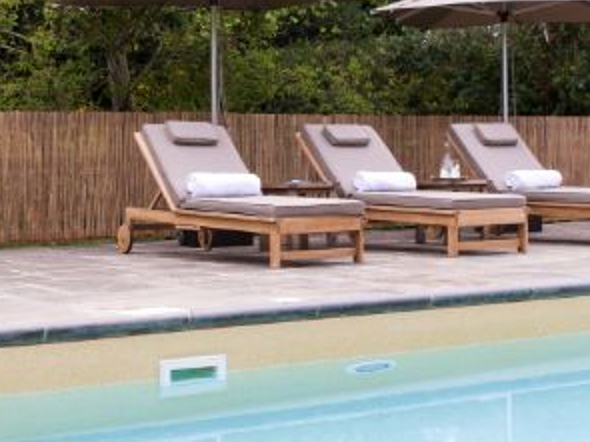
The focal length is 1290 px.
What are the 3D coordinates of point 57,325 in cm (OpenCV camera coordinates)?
(-97, 42, 528)

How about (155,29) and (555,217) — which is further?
(155,29)

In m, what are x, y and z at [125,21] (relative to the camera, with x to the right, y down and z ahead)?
(-1.71, -2.01, 12.85)

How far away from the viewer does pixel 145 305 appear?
5930mm

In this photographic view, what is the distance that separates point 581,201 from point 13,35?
6.07m

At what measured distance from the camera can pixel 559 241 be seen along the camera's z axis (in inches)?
404

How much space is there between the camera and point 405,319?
6.30m

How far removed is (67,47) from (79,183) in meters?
3.11

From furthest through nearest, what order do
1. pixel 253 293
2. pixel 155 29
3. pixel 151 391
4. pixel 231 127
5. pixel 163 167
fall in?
1. pixel 155 29
2. pixel 231 127
3. pixel 163 167
4. pixel 253 293
5. pixel 151 391

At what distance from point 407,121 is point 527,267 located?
4297 mm

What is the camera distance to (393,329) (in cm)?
627

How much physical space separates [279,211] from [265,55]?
6.06 m

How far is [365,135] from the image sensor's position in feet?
32.6

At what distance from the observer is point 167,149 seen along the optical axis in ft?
29.3

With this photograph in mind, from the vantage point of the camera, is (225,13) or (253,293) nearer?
(253,293)

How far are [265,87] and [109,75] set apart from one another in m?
1.72

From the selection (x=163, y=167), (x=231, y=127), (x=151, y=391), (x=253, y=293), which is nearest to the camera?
(x=151, y=391)

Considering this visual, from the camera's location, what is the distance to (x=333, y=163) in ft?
31.5

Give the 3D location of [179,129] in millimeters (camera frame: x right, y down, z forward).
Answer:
(-818, -650, 9063)

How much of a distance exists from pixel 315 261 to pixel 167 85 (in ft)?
19.9

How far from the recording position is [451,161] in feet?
34.5

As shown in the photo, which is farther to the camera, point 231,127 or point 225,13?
point 225,13

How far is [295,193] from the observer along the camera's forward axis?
938 cm
